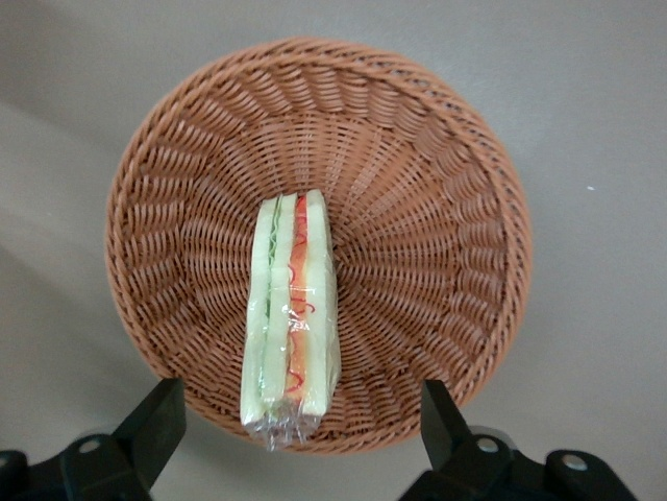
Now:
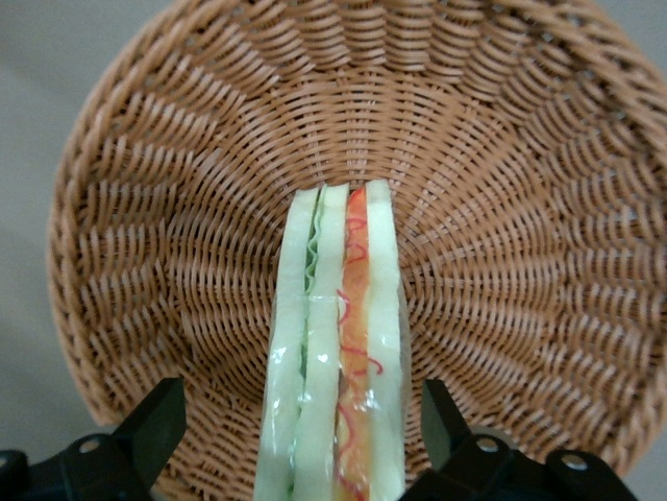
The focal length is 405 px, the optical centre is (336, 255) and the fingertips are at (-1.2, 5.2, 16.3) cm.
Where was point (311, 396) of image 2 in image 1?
[272, 327]
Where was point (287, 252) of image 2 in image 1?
[257, 242]
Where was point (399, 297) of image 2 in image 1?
[326, 266]
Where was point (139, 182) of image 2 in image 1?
[159, 202]
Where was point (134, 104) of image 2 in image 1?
[152, 155]
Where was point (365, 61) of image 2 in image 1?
[302, 107]
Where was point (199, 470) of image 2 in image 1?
[217, 394]
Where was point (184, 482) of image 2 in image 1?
[207, 401]
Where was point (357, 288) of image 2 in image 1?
[299, 261]
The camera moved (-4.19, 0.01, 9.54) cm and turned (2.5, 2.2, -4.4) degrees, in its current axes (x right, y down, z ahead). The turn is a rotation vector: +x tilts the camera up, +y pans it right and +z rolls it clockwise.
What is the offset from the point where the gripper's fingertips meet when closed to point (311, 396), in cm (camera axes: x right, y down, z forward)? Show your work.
In image 1: (272, 327)
Lens distortion: small
With the camera's turn undone = (272, 327) rotated by (-2.5, -2.2, 4.4) degrees = (249, 340)
Shift in x = 249 - 311 = -62 px
Pixels from centre = 249 - 336 = -87 px
Depth = (focal length × move right - pixels from centre × move ahead) / shift = (405 × (-4.19) - (-87) × 9.54) / (-62) = (-1696.95 - (-829.98)) / (-62) = -866.97 / (-62) = 14.0 cm
Right of the camera = (x - centre x) × depth / focal length = (311 - 336) × 14.0 / 405 = -0.9 cm
Down from the camera = (y - centre y) × depth / focal length = (396 - 255) × 14.0 / 405 = 4.9 cm
Offset = (right, down, depth) - fingertips = (-0.9, 4.9, 14.0) - (-1.2, 5.2, 16.3) = (0.3, -0.3, -2.3) cm
Between the fingers? yes
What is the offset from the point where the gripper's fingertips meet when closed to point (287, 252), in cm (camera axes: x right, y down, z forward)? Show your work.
In image 1: (257, 242)
Lens distortion: small
With the camera's turn undone = (257, 242) rotated by (-2.5, -2.2, 4.4) degrees = (241, 253)
Shift in x = 241 - 287 = -46 px
Pixels from centre = 241 - 336 = -95 px
Depth = (focal length × move right - pixels from centre × move ahead) / shift = (405 × (-4.19) - (-95) × 9.54) / (-46) = (-1696.95 - (-906.3)) / (-46) = -790.65 / (-46) = 17.2 cm
Right of the camera = (x - centre x) × depth / focal length = (287 - 336) × 17.2 / 405 = -2.1 cm
Down from the camera = (y - centre y) × depth / focal length = (252 - 255) × 17.2 / 405 = -0.1 cm
Offset = (right, down, depth) - fingertips = (-2.1, -0.1, 17.2) - (-1.2, 5.2, 16.3) = (-0.9, -5.3, 0.9) cm
Between the fingers? no
